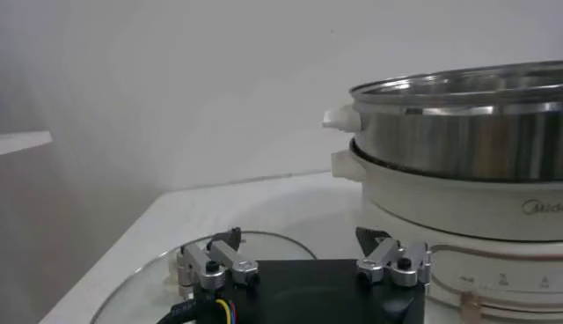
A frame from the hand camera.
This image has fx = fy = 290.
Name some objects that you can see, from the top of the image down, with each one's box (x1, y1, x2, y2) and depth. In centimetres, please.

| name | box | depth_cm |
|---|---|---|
| stainless steel steamer pot | [350, 61, 563, 182] | 21.5 |
| white electric cooker | [324, 62, 563, 320] | 23.7 |
| glass lid | [91, 231, 316, 324] | 37.6 |

